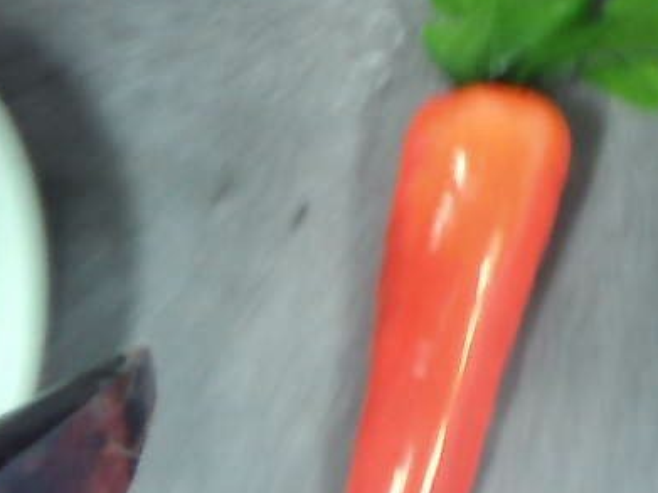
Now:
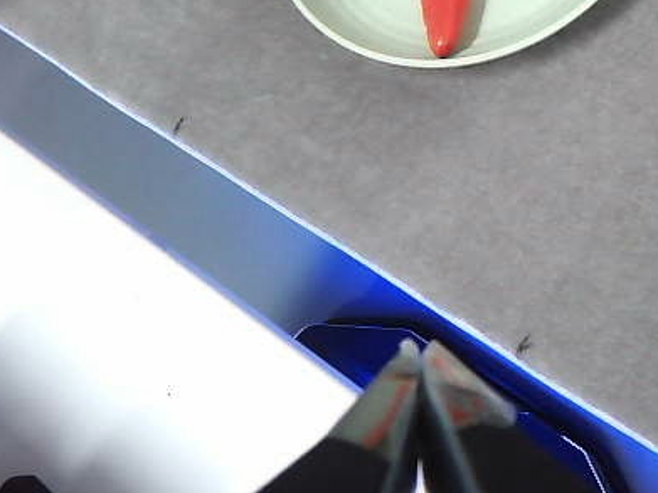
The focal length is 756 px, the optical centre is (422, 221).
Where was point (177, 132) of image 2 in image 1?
out of view
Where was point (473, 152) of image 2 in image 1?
out of view
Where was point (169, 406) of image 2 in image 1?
out of view
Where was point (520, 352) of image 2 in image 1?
out of view
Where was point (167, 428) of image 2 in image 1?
out of view
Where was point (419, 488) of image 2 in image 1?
moved
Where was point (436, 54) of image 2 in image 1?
out of view
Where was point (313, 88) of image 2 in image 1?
out of view
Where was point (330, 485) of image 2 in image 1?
on the gripper
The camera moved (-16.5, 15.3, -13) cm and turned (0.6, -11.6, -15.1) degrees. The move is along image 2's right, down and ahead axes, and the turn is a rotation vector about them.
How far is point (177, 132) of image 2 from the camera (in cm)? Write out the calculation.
Same point in image 1: out of view, so can't triangulate
Depth by eye ≈ 40.4 cm
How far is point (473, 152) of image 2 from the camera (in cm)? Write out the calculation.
Same point in image 1: out of view, so can't triangulate
Depth by eye ≈ 35.9 cm
